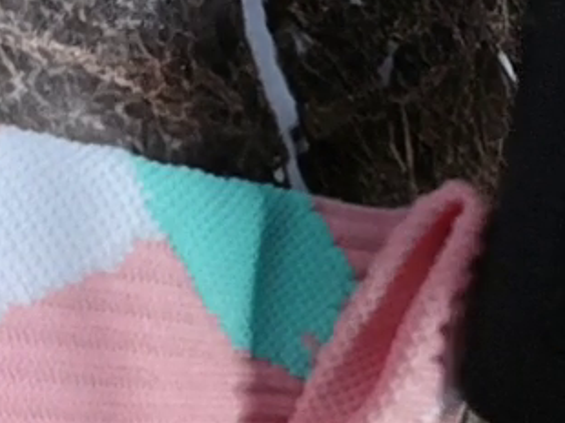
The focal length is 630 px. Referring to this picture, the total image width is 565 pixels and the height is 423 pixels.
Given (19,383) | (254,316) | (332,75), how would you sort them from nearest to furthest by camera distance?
1. (19,383)
2. (254,316)
3. (332,75)

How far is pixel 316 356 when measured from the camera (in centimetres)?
9.2

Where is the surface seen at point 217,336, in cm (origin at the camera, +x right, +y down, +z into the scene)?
(-1.0, 1.8, 8.9)

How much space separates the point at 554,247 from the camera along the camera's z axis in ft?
0.236

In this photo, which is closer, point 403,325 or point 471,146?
point 403,325

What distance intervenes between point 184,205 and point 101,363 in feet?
0.083

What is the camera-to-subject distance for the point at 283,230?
9.6 centimetres

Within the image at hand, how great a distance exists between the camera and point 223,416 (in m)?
0.087

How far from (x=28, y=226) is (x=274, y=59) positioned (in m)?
0.052

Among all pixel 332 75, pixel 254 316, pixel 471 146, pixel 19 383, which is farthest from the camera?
pixel 471 146

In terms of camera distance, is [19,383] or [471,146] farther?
[471,146]

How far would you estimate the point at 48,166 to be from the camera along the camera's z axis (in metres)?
0.078

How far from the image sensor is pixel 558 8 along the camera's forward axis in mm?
65

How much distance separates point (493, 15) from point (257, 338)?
10.3 cm

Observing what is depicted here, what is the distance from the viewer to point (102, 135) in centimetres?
8.8

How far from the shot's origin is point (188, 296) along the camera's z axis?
0.286 feet

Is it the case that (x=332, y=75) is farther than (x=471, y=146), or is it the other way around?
(x=471, y=146)

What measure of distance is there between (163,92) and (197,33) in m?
0.012

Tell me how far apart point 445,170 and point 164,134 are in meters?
0.062

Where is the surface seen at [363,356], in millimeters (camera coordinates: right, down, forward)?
(11, 20, 86)

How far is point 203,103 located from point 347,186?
3.1 cm

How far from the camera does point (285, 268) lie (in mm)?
94

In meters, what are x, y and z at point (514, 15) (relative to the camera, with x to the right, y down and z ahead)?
(0.060, -0.052, 0.151)
